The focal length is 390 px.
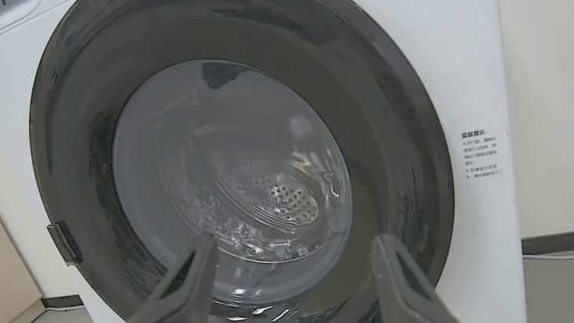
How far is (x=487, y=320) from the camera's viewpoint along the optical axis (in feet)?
1.310

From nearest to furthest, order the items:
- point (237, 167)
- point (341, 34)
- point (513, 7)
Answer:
point (341, 34) → point (237, 167) → point (513, 7)

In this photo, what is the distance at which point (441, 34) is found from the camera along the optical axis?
0.327 m

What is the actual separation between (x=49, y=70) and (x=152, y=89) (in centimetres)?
10.3

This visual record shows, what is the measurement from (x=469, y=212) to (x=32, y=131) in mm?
475

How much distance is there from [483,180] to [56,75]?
43.4cm

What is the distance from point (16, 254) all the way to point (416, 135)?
3.923 feet

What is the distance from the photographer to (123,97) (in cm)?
42.3

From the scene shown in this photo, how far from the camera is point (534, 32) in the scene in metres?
0.680

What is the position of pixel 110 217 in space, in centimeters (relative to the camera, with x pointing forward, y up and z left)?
(49.5, -7.2, 22.5)

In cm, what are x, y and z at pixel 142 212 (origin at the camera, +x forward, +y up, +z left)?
(50.6, -6.7, 18.8)

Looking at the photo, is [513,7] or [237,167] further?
[513,7]

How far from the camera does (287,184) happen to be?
0.458 m

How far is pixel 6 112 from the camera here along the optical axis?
46.0 centimetres

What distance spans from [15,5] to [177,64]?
0.623ft

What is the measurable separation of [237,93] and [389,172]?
0.177 m

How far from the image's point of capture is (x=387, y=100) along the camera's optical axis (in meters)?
0.329

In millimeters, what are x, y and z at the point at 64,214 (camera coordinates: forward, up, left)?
(483, -67, 278)

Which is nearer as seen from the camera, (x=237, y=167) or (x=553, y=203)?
(x=237, y=167)

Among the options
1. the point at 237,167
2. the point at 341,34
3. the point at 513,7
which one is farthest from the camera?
the point at 513,7

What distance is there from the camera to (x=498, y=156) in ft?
1.133

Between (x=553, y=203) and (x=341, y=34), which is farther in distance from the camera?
(x=553, y=203)

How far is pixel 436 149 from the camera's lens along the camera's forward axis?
0.332 meters
